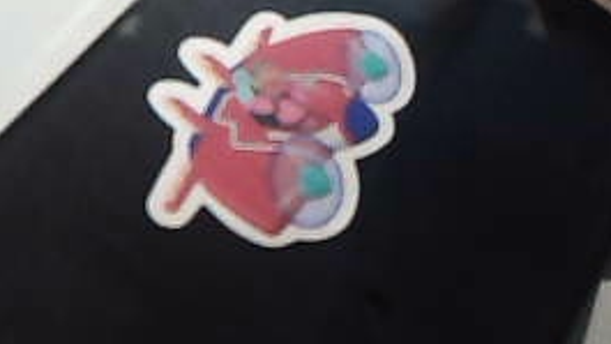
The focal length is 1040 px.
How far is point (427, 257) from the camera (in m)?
0.147
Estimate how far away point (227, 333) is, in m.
0.134
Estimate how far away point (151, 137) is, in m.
0.145
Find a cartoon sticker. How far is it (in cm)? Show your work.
Pixel: (291, 102)
Opposite edges: (171, 129), (393, 129)
Size in pixels = 393 − 171 = 222 px
True size ≈ 3.3 cm
Distance = focal length × true size / size in pixels = 1040 × 3.3 / 222 = 15.5 cm
